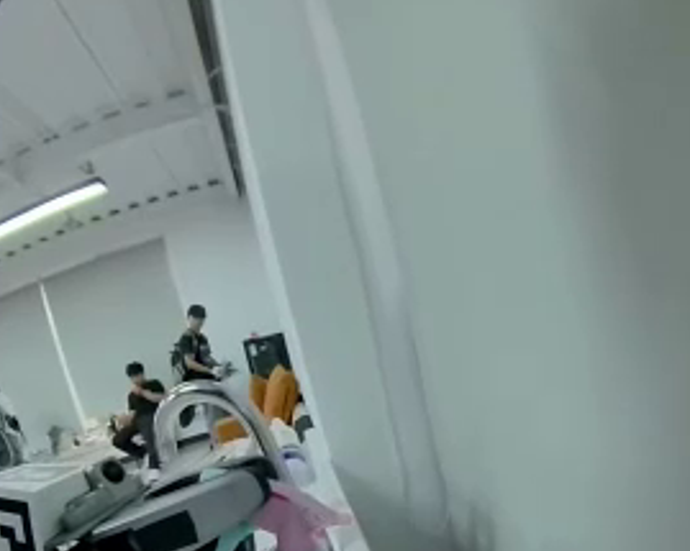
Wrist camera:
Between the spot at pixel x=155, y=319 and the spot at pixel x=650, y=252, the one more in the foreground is the spot at pixel x=650, y=252.
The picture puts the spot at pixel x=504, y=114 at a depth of 1ft.
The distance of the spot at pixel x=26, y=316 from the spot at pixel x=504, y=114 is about 17ft.
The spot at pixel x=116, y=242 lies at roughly 13ft from the camera.
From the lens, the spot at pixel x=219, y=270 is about 13ft away.
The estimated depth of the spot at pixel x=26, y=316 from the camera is 13ft.
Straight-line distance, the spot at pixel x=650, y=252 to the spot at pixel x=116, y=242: 15ft.
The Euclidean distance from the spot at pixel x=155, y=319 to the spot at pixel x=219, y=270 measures 3ft.
